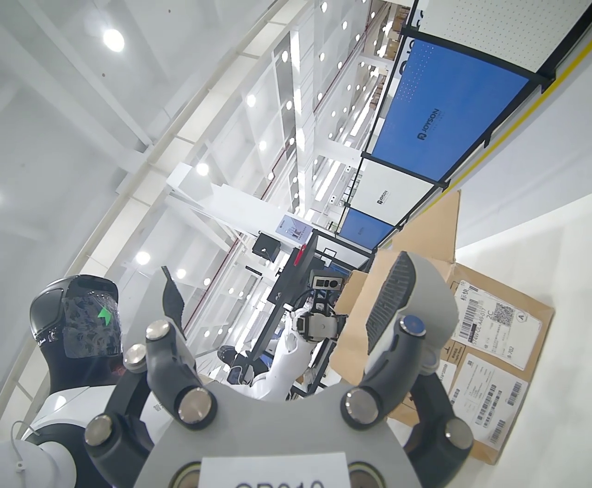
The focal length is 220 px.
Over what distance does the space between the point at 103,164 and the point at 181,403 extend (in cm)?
391.5

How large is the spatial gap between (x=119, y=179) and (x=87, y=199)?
0.493m

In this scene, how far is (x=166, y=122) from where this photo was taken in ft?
10.918

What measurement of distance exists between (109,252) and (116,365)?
321.4cm

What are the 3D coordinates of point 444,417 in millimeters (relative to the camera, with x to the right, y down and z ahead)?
(48, 54, 65)

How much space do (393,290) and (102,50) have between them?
371.5 centimetres

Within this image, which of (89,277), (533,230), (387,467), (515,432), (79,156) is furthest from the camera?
(79,156)

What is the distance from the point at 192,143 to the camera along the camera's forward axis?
3123 mm

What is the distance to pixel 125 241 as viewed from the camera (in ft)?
9.712

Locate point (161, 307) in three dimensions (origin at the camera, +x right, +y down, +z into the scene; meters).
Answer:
(-0.052, 0.027, 0.090)

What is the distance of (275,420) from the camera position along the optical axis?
0.055 m

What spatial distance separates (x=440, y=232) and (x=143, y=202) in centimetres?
354.3

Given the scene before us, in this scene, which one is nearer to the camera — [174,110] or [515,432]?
[515,432]

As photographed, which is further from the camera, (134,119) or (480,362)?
(134,119)

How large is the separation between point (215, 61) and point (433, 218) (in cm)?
438.1

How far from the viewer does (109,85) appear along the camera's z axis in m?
2.513

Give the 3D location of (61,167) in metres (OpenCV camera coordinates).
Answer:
(-2.710, -0.889, 2.498)

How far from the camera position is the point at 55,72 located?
79.50 inches

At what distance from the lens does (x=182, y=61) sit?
3.049m

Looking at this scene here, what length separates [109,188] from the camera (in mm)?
3119

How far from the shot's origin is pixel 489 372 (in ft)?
0.939

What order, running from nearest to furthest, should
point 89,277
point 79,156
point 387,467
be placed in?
point 387,467 → point 89,277 → point 79,156

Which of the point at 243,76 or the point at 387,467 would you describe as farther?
the point at 243,76
